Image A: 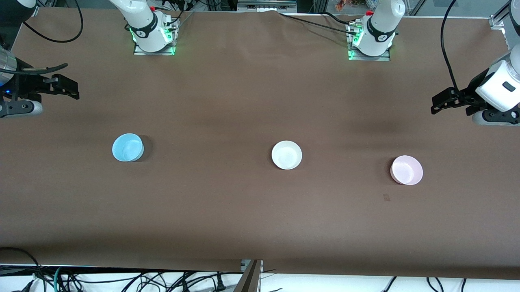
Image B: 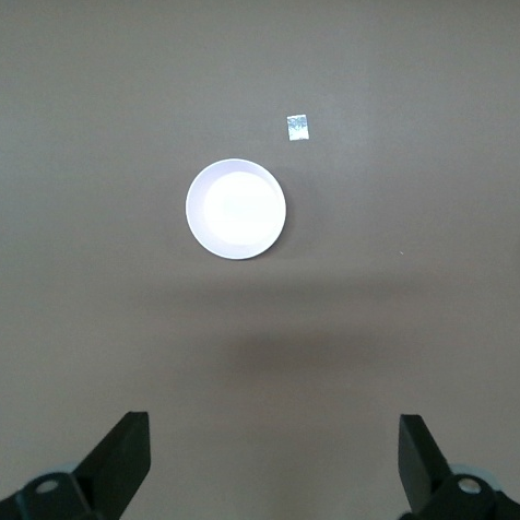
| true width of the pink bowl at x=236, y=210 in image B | 124mm |
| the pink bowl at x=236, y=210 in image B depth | 546mm |
